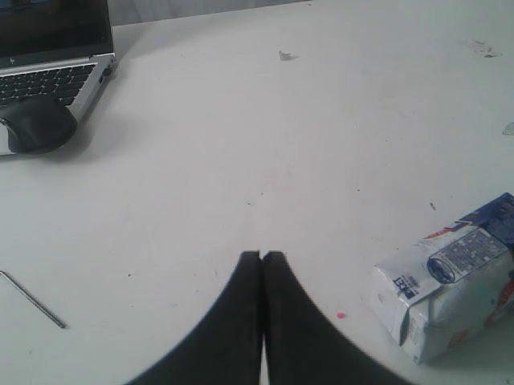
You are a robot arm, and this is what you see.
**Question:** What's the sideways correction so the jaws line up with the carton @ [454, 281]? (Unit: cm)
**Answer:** right 9.3 cm

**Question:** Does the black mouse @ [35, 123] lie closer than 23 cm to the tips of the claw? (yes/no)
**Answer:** no

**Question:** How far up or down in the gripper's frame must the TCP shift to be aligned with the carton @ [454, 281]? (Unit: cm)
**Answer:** down 4.3 cm

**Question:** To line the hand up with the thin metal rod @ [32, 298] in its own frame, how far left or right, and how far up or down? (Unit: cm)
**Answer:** left 16.1 cm and down 11.1 cm

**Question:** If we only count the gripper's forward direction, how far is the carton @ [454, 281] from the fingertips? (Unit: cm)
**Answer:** around 6.0 cm

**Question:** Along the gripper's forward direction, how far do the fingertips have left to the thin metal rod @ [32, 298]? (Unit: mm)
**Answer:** around 135 mm

